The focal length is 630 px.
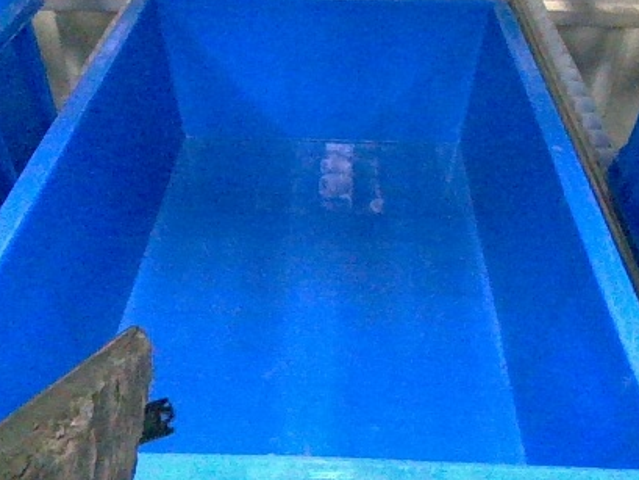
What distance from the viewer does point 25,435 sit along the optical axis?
0.075 meters

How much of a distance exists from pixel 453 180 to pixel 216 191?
0.831 ft

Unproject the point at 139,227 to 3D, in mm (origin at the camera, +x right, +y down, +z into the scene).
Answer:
(-163, -12, 575)

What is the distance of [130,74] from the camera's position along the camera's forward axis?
554mm

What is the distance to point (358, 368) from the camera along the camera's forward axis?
49.0cm

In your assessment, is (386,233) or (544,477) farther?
(386,233)

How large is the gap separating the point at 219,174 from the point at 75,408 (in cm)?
60.9

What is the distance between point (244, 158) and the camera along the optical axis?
0.700 m

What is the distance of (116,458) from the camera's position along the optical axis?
0.091m

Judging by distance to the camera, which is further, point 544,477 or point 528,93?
point 528,93

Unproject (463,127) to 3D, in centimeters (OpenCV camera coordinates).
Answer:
(16.2, -12.7, 69.0)

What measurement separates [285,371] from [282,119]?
1.043ft

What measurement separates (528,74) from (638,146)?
0.150m

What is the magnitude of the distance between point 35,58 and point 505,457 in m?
0.548

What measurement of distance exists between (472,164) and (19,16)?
0.447 metres

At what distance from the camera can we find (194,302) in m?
0.540

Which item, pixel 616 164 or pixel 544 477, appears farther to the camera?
pixel 616 164

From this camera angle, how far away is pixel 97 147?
476mm

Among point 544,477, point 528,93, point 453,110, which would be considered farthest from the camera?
point 453,110

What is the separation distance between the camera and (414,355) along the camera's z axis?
0.498 metres

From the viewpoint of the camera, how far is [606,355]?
31.8 centimetres

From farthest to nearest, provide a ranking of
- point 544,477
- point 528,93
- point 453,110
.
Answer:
point 453,110 > point 528,93 > point 544,477

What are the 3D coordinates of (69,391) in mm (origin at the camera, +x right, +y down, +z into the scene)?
(-33, 20, 83)
